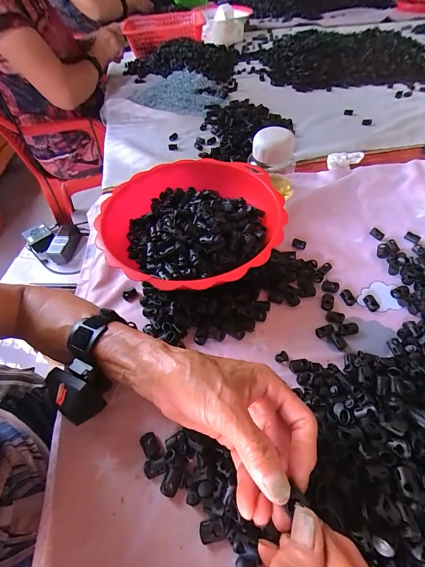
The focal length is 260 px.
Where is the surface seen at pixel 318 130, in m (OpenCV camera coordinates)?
(0.247, -0.357, 0.617)

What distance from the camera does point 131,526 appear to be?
21.8 cm

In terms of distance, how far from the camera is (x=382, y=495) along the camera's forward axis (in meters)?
0.194

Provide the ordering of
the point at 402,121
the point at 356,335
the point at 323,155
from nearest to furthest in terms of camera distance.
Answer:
the point at 356,335, the point at 323,155, the point at 402,121

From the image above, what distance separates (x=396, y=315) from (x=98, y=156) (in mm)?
879

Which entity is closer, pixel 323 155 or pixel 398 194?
pixel 398 194

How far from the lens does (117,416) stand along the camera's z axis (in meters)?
0.264

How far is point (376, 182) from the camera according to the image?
1.506 ft

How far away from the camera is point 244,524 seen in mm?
206

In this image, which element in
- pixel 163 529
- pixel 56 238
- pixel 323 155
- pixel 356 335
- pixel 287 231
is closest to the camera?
pixel 163 529

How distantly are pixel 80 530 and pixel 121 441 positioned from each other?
0.067 metres

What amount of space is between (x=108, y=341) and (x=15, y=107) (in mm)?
828

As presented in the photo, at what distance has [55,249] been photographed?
810 mm

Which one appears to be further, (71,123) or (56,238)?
(56,238)

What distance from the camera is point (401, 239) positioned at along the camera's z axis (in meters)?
0.396

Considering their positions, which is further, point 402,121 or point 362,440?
point 402,121

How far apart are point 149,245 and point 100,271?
0.095m

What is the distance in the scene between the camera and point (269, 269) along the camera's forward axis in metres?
0.350

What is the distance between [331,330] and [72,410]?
0.915 ft

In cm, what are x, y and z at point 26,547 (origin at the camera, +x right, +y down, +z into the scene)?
(-18.4, 26.1, 26.1)

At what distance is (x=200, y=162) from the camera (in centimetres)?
41.6

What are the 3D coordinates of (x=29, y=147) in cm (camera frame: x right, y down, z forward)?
(-53.2, -39.5, 76.6)

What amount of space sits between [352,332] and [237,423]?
8.15 inches
